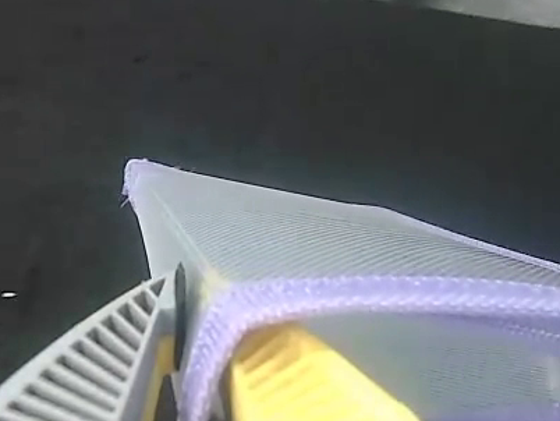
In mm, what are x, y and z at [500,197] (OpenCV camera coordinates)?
(117, -7, 345)

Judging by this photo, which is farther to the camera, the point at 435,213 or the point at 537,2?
the point at 537,2

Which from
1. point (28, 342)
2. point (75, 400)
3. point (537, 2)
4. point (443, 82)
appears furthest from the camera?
point (537, 2)

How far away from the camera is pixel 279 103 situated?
36.8cm

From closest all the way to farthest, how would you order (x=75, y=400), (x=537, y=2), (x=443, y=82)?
1. (x=75, y=400)
2. (x=443, y=82)
3. (x=537, y=2)

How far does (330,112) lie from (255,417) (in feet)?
0.94

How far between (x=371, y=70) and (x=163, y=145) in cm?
13.4

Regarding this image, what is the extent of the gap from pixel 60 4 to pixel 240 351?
35.8cm

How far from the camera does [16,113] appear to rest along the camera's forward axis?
0.36 meters

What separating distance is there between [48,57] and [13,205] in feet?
0.34

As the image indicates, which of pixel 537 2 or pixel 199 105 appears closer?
pixel 199 105

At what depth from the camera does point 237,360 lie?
0.351ft

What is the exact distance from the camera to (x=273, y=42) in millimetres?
390

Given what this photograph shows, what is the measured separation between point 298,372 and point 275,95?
11.23 inches

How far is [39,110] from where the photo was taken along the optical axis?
35.9 centimetres

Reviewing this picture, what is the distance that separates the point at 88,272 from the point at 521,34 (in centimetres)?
29.6

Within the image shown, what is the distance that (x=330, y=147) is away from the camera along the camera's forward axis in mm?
355

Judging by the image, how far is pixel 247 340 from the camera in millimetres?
110

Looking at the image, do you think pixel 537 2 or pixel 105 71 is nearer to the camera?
pixel 105 71

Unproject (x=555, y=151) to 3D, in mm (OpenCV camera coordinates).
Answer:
(153, -33, 360)

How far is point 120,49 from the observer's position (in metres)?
0.38

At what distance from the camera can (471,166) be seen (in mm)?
353

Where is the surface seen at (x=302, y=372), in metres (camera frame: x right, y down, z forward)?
(0.004, 0.025, 0.101)
